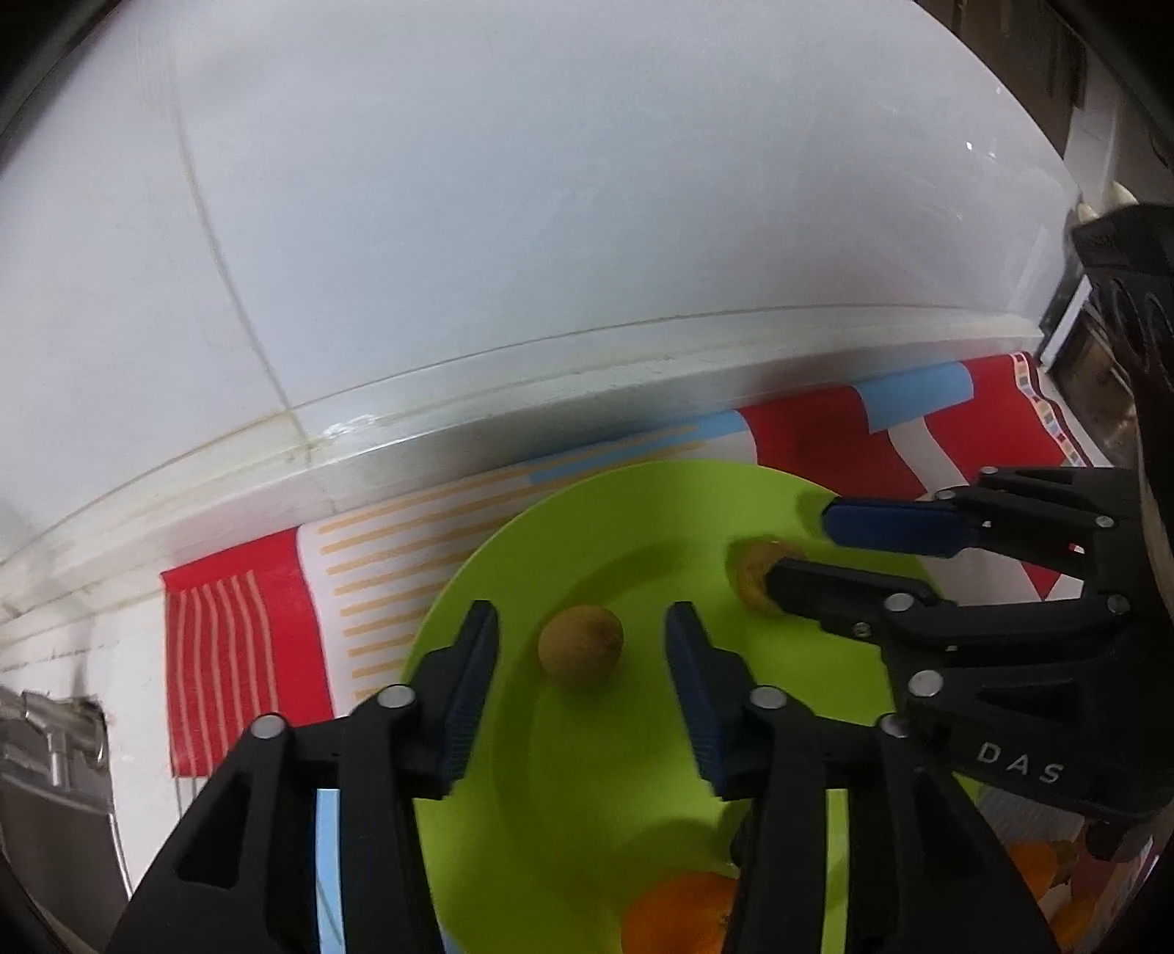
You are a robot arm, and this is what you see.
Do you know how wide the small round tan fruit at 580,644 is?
1.0 in
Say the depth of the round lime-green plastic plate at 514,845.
4.1 in
